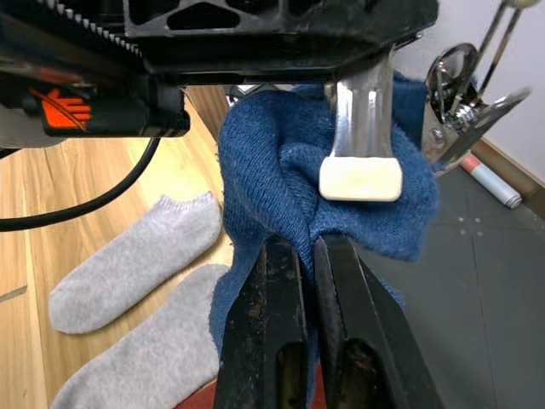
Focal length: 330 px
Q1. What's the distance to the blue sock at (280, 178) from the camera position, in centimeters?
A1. 9.4

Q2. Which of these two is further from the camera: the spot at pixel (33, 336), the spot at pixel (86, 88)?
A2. spot at pixel (33, 336)

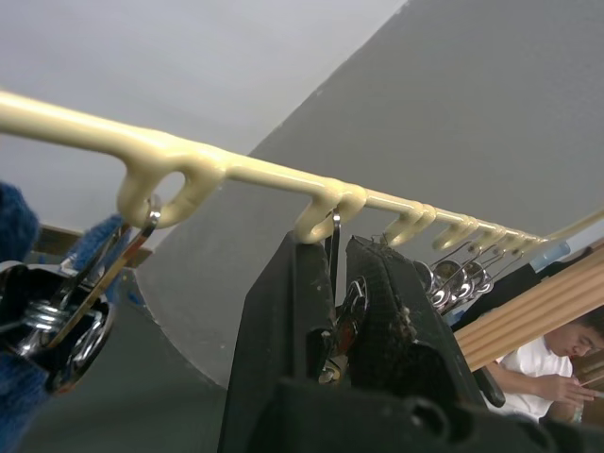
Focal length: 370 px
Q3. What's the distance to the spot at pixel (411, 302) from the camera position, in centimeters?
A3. 7.1

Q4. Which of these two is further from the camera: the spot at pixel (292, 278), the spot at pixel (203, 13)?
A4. spot at pixel (203, 13)

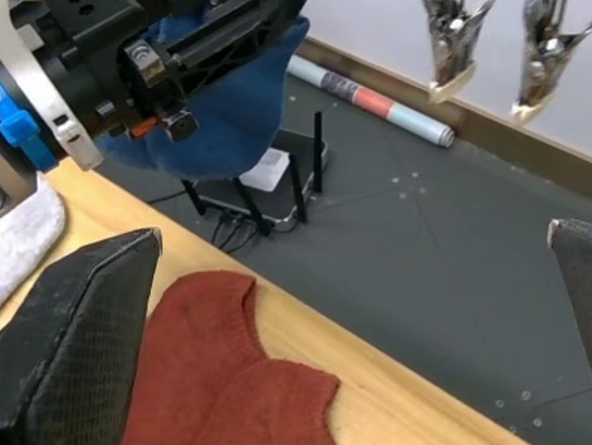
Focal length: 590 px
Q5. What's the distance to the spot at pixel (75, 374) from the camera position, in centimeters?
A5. 7.0

